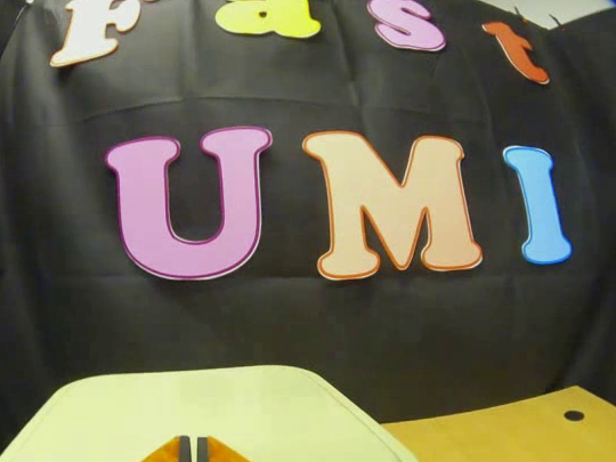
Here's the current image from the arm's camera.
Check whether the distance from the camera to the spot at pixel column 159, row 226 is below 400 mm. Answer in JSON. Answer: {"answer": false}
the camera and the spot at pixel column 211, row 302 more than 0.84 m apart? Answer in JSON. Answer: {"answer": false}
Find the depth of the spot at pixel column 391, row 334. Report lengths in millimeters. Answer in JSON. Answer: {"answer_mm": 657}
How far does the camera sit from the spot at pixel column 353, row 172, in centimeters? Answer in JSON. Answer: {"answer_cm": 67.5}
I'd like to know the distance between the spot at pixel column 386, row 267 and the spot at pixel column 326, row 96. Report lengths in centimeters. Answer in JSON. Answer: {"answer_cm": 38.9}
